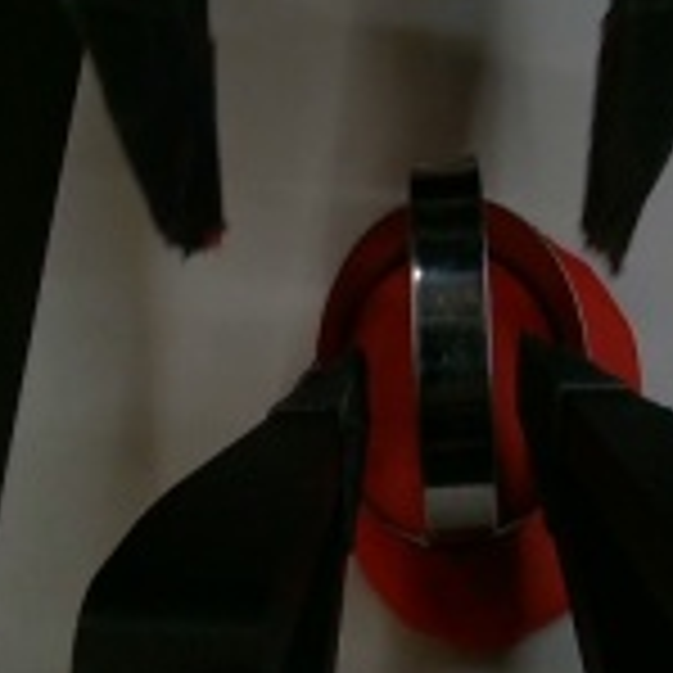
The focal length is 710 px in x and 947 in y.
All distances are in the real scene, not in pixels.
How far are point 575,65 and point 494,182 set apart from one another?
0.034 m

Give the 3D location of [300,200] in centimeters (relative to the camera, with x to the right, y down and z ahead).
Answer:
(-0.9, -2.7, 19.1)

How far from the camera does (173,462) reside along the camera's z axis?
0.185 metres

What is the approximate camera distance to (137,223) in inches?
7.72

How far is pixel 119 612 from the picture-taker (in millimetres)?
75

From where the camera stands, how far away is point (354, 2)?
0.649ft

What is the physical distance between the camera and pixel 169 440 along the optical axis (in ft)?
0.609

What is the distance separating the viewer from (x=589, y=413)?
0.106m

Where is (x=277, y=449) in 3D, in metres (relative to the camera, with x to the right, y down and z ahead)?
(-0.008, 0.012, 0.105)

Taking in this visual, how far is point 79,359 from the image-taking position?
19.2 centimetres

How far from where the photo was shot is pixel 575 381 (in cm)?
11.7

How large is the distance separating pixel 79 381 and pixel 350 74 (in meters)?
0.095

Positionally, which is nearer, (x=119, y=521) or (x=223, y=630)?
(x=223, y=630)

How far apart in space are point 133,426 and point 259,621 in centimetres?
12.2

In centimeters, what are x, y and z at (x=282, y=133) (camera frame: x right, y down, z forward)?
(-1.5, -4.2, 19.5)

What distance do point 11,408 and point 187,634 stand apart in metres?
0.138

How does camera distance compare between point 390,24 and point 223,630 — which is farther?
point 390,24

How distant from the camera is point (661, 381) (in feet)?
0.562

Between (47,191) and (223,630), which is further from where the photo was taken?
(47,191)

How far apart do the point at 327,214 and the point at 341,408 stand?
78 millimetres

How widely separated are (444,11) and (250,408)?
98mm
